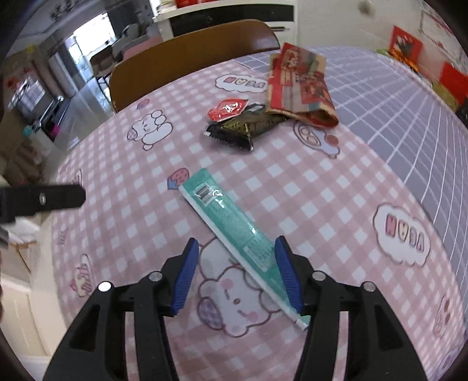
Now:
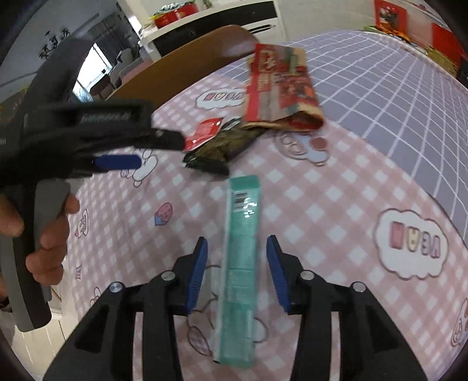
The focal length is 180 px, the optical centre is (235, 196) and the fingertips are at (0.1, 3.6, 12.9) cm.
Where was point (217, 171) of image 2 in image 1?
[241, 145]
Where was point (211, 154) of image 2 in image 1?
[238, 128]
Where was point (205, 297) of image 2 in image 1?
[220, 266]
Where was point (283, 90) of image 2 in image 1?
[305, 89]
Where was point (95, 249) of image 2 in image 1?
[88, 211]
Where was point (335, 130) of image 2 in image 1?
[345, 132]
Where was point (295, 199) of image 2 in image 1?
[311, 181]
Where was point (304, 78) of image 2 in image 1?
[321, 83]
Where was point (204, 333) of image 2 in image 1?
[218, 305]
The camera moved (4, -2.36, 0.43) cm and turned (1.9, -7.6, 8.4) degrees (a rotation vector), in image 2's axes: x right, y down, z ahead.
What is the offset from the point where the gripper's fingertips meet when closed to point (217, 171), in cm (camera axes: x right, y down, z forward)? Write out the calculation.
Same point in image 1: (241, 145)
Lens distortion: small
Corrected for the turn = (241, 145) rotated by (-1.9, 7.6, -8.4) degrees = (258, 149)
Disparity in x = 258 − 217 = 41 px
Pixels from centre = 258 − 235 = 23 px
Depth = (focal length × move right − pixels from centre × move ahead) ÷ disparity = (180 × 4 − 23 × 0.43) ÷ 41 = (720 − 9.89) ÷ 41 = 710.11 ÷ 41 = 17.3 cm
Right of the camera = (x − centre x) × depth ÷ focal length = (217 − 235) × 17.3 ÷ 180 = -1.7 cm
Down from the camera = (y − centre y) × depth ÷ focal length = (171 − 196) × 17.3 ÷ 180 = -2.4 cm
Offset = (right, down, depth) − fingertips = (-1.7, -2.4, 17.3) − (0.1, 3.6, 12.9) = (-1.8, -6.0, 4.4) cm
Would the fingertips close on that exact spot? no
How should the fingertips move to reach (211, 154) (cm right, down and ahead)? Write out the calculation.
Same point in image 1: (238, 128)
Lens distortion: small
Corrected for the turn = (238, 128) rotated by (-1.9, 7.6, -8.4) degrees = (252, 133)
Disparity in x = 252 − 211 = 41 px
Pixels from centre = 252 − 235 = 17 px
Depth = (focal length × move right − pixels from centre × move ahead) ÷ disparity = (180 × 4 − 17 × 0.43) ÷ 41 = (720 − 7.31) ÷ 41 = 712.69 ÷ 41 = 17.4 cm
Right of the camera ≈ -2.4 cm
Down from the camera ≈ -4.2 cm
Offset = (right, down, depth) − fingertips = (-2.4, -4.2, 17.4) − (0.1, 3.6, 12.9) = (-2.5, -7.8, 4.5) cm
Would the fingertips close on that exact spot? no
